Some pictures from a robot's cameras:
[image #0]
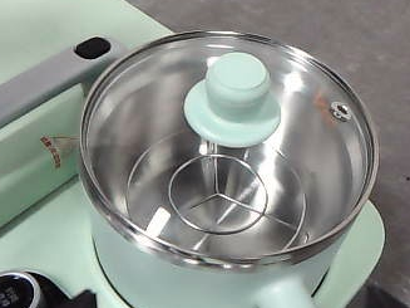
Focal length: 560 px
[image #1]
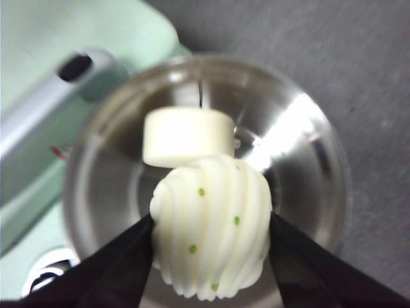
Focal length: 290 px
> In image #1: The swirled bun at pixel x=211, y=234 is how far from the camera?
10.7 cm
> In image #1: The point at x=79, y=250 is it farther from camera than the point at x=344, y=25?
no
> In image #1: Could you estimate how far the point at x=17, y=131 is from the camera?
17.6 cm
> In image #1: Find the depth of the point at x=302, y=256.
8.5 cm
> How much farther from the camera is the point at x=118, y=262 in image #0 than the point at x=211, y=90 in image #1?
11.1 cm
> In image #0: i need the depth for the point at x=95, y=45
35.8 cm
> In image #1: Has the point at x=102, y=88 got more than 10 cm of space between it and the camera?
yes
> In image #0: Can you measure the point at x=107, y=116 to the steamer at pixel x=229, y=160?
7.1 cm
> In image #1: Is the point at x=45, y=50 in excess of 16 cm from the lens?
yes
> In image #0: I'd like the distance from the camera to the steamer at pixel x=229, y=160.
30.9 cm
